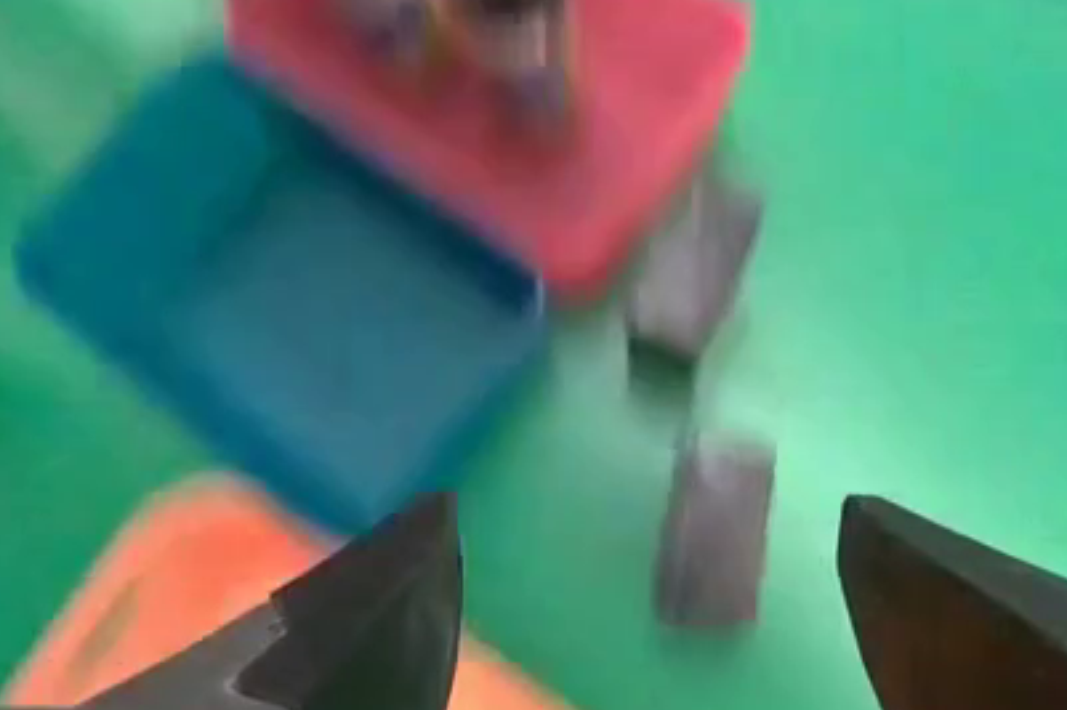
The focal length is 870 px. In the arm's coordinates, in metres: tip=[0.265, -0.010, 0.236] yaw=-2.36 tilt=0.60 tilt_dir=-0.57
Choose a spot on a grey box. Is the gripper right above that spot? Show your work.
Grey box: pixel (709, 573)
Going straight down, the gripper lands at: (684, 557)
Gap right in the image ≈ 0.008 m
Gap up in the image ≈ -0.005 m
Image right, in the arm's axes = (cos(yaw), sin(yaw)) = (cos(-2.36), sin(-2.36)) = (-0.710, -0.704)
Image up, in the arm's axes = (-sin(yaw), cos(yaw)) = (0.704, -0.710)
Move = gap right × image right + gap up × image up = 0.008 × (-0.710, -0.704) + (-0.005) × (0.704, -0.710) = (-0.009, -0.002) m
Goal = tip + move = (0.265, -0.010) + (-0.009, -0.002) = (0.256, -0.012) m
Length of the move = √((-0.009)² + (-0.002)²) = 0.009 m
Lined up (within 0.02 m)? 0.009 < 0.02, so yes
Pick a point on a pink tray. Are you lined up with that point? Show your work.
Pink tray: pixel (560, 198)
Going straight down, the gripper lands at: (684, 557)
Gap right in the image ≈ -0.044 m
Gap up in the image ≈ 0.137 m
Image right, in the arm's axes = (cos(yaw), sin(yaw)) = (cos(-2.36), sin(-2.36)) = (-0.710, -0.704)
Image up, in the arm's axes = (-sin(yaw), cos(yaw)) = (0.704, -0.710)
Move = gap right × image right + gap up × image up = -0.044 × (-0.710, -0.704) + 0.137 × (0.704, -0.710) = (0.128, -0.066) m
Goal = tip + move = (0.265, -0.010) + (0.128, -0.066) = (0.393, -0.076) m
Length of the move = √(0.128² + (-0.066)²) = 0.144 m
Lined up (within 0.02 m)? 0.144 ≥ 0.02, so no
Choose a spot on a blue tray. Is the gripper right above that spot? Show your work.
Blue tray: pixel (325, 323)
Going straight down, the gripper lands at: (684, 557)
Gap right in the image ≈ -0.155 m
Gap up in the image ≈ 0.103 m
Image right, in the arm's axes = (cos(yaw), sin(yaw)) = (cos(-2.36), sin(-2.36)) = (-0.710, -0.704)
Image up, in the arm's axes = (-sin(yaw), cos(yaw)) = (0.704, -0.710)
Move = gap right × image right + gap up × image up = -0.155 × (-0.710, -0.704) + 0.103 × (0.704, -0.710) = (0.183, 0.036) m
Goal = tip + move = (0.265, -0.010) + (0.183, 0.036) = (0.448, 0.026) m
Length of the move = √(0.183² + 0.036²) = 0.187 m
Lined up (within 0.02 m)? 0.187 ≥ 0.02, so no
